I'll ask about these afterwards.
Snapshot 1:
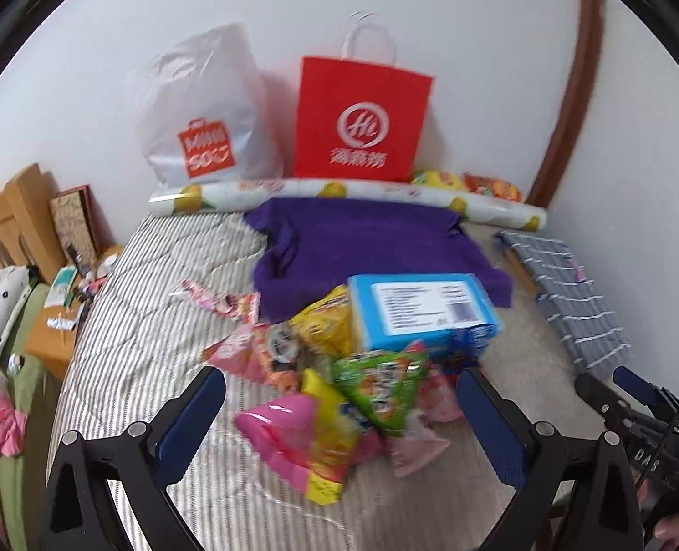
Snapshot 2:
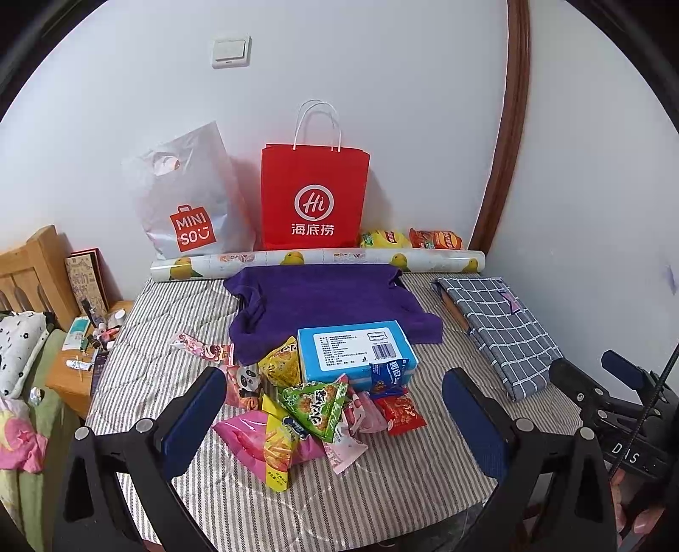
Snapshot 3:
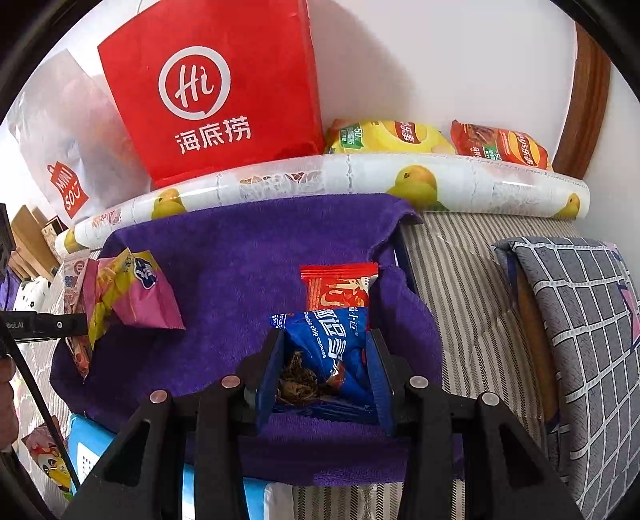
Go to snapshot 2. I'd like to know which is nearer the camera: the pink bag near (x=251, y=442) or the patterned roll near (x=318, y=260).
The pink bag.
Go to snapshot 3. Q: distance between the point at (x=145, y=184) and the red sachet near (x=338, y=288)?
~32.3 cm.
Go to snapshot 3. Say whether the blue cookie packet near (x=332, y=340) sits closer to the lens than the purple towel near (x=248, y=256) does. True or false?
True.
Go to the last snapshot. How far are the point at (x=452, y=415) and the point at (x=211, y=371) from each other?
~15.3 cm.
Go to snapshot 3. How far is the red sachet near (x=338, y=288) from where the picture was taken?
~16.2 cm.
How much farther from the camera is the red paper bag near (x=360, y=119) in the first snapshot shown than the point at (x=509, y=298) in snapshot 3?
25.5 cm.
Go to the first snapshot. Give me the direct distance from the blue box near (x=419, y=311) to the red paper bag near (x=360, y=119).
~34.5 cm.
